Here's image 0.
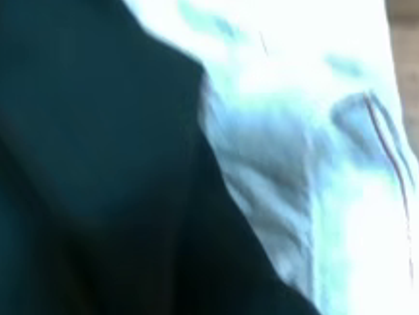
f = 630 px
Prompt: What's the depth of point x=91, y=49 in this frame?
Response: ~17.8 centimeters

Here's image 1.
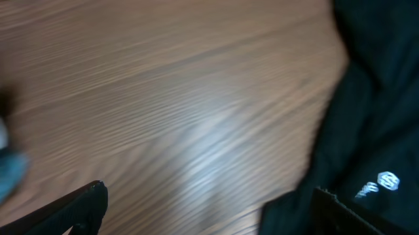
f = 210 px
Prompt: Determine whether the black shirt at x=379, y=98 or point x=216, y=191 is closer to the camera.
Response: Point x=216, y=191

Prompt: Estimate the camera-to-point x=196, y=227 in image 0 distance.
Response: ~17.1 centimeters

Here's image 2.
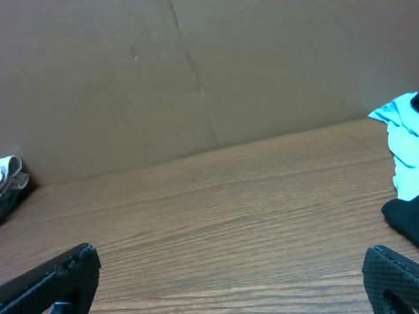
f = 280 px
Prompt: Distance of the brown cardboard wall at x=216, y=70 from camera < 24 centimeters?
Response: No

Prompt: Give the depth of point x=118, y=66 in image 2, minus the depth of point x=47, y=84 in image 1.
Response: 31.7 centimeters

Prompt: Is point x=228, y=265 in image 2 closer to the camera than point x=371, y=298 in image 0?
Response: No

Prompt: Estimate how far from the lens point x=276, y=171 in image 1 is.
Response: ~26.7 centimeters

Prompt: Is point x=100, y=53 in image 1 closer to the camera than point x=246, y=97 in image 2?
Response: Yes

